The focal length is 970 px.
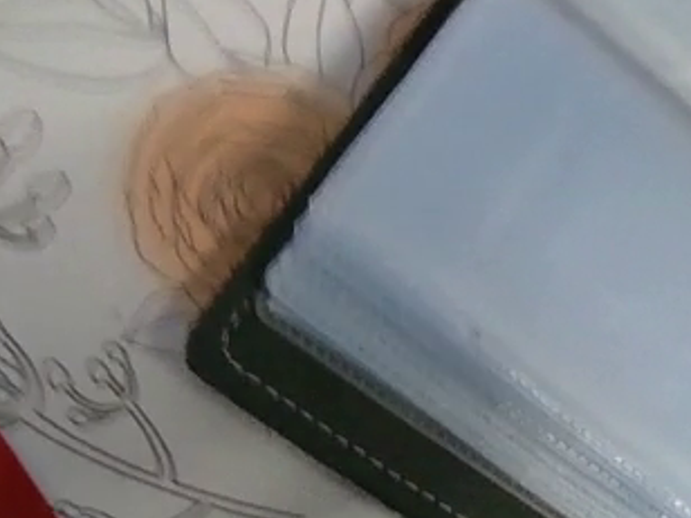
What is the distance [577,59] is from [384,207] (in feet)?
0.14

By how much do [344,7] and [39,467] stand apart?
8.1 cm

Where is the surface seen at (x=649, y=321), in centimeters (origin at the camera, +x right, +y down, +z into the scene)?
(4.7, 1.0, 14.4)

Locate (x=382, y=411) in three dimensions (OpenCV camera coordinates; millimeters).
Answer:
(6, 21, 137)

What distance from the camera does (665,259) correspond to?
0.15 m

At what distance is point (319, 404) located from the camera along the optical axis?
136mm

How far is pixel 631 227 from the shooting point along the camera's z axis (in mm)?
146

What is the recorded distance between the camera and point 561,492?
0.460 feet

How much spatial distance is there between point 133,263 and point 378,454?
0.04m

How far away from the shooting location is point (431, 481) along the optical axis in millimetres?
138

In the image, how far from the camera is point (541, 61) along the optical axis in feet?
0.48

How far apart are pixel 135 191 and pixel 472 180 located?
47 mm

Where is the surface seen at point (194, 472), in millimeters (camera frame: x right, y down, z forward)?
(-20, 29, 135)

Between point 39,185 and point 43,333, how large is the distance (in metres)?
0.02

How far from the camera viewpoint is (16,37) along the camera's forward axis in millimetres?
142

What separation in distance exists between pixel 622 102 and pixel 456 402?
0.181ft

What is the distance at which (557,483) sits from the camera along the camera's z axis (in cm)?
14.0

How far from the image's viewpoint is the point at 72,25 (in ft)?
0.47
